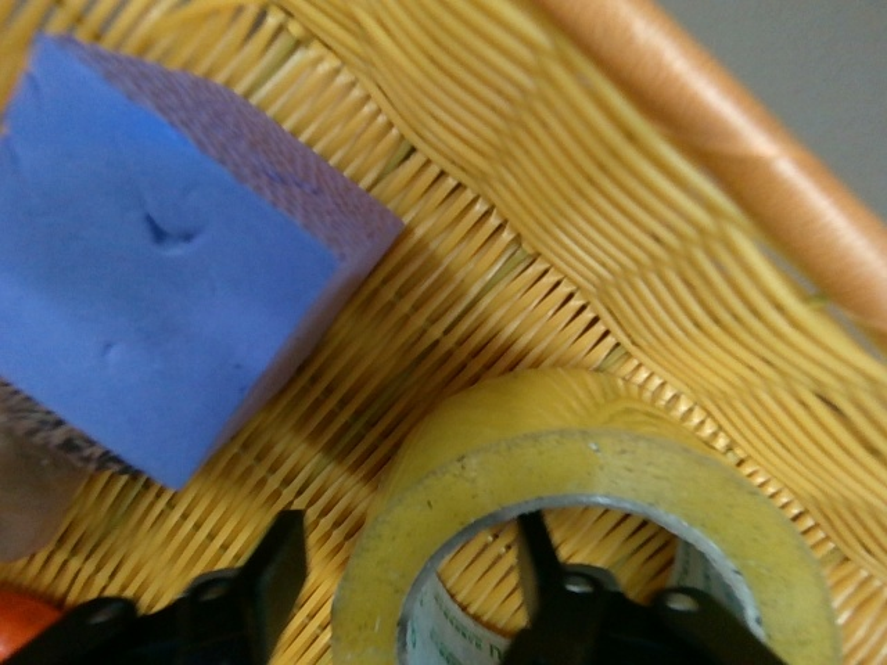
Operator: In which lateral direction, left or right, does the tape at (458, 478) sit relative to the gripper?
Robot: Right.
